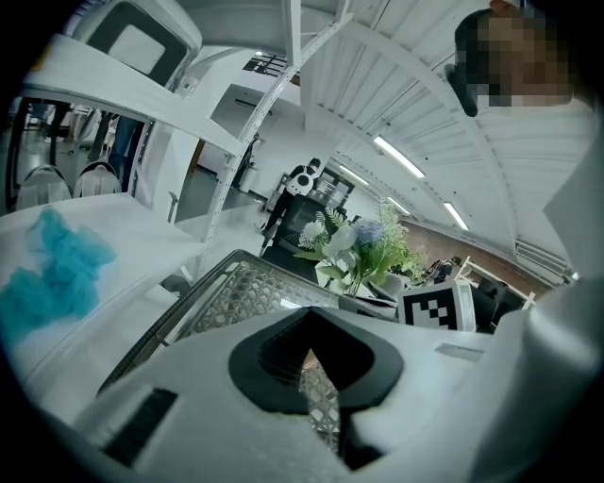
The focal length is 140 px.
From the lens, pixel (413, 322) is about 0.11 m away.
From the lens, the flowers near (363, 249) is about 0.20 m away.
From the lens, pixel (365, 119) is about 2.12 m away.
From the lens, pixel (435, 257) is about 3.40 m away.
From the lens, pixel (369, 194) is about 4.10 m away.
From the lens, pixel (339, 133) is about 3.11 m away.
